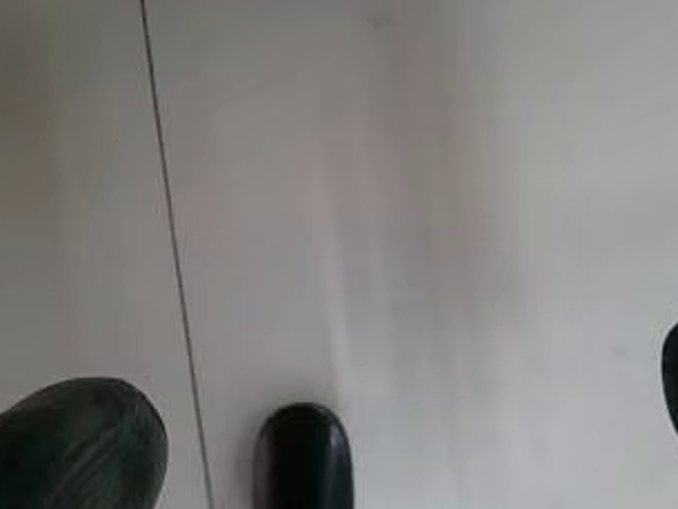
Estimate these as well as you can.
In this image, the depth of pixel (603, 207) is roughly 64.4cm.
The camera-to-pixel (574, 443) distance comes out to 63.7cm.
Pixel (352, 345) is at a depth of 64.4cm.
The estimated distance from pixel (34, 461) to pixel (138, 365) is 58.8cm.
